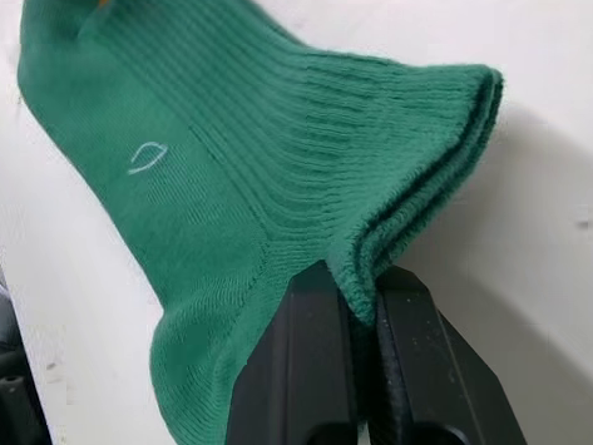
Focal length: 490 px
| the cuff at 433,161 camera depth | 3.3 inches |
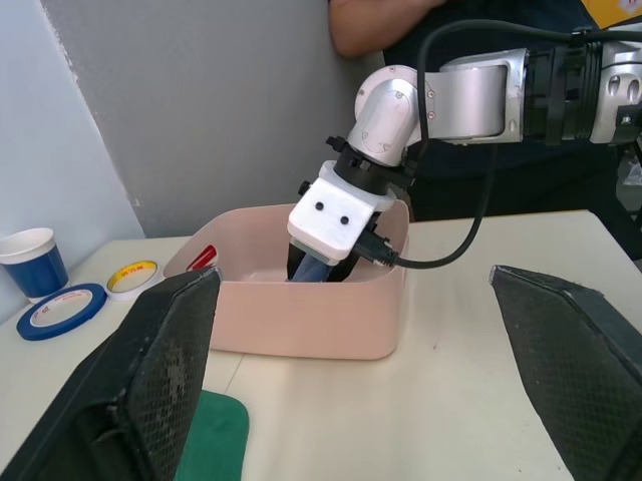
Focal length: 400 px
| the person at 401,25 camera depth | 27.4 inches |
